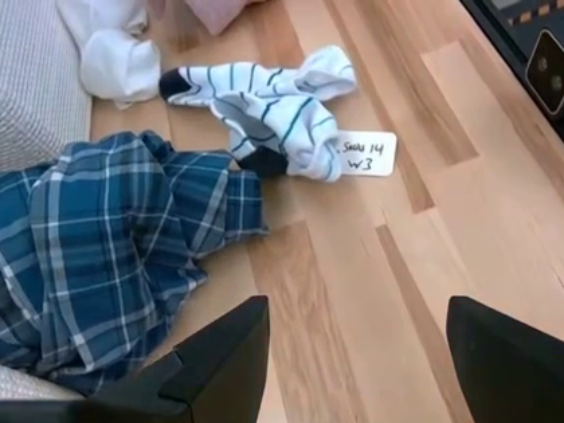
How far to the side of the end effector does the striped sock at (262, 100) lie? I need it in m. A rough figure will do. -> About 0.05 metres to the left, I think.
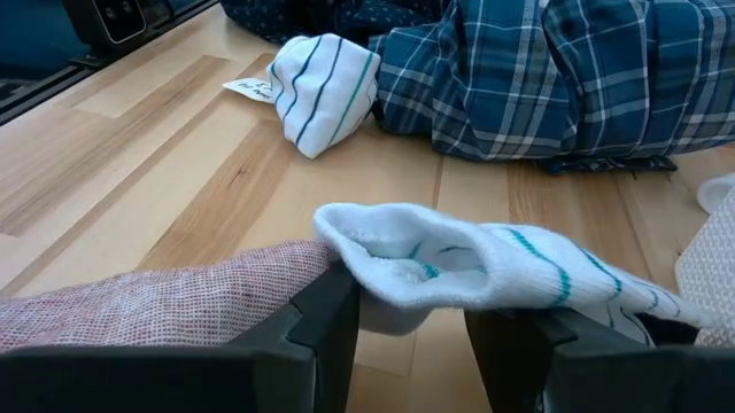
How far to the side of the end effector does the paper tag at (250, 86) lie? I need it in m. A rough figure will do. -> About 0.11 metres to the left, I think.
